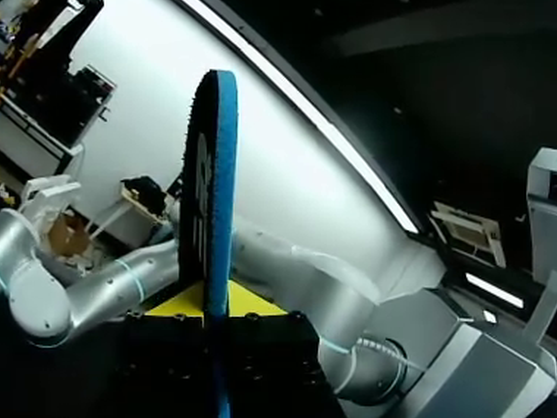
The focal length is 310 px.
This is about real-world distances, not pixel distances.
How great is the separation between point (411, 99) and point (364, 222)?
1.929 meters

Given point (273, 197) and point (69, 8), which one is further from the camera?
point (273, 197)

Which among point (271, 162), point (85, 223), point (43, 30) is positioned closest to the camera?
point (43, 30)

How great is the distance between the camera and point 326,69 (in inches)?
122.36

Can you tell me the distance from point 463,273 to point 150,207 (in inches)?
183.99

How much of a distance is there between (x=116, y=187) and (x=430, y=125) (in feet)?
11.542

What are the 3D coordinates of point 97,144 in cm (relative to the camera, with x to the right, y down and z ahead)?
(-171.3, -58.6, 254.0)

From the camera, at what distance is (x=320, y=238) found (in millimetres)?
4116

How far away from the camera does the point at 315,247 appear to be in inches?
161.97

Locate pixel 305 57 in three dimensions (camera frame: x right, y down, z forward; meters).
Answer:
(0.334, -1.557, 2.976)

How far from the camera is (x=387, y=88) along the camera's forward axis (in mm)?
3236

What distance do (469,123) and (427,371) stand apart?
3.103 m

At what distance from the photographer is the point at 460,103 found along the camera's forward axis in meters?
2.576

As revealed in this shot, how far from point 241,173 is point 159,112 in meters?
1.104

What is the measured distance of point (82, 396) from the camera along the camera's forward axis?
474 mm

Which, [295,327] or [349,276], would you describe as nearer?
[295,327]

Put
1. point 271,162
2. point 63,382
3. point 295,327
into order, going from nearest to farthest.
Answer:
point 295,327 → point 63,382 → point 271,162

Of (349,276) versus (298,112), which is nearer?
(349,276)

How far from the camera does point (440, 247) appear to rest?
4306mm

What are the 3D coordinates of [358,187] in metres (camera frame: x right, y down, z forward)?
(1.118, -0.279, 4.221)

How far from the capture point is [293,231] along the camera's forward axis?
387.6cm

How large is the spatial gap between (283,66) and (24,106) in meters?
2.480

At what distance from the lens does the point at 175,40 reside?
2.646m
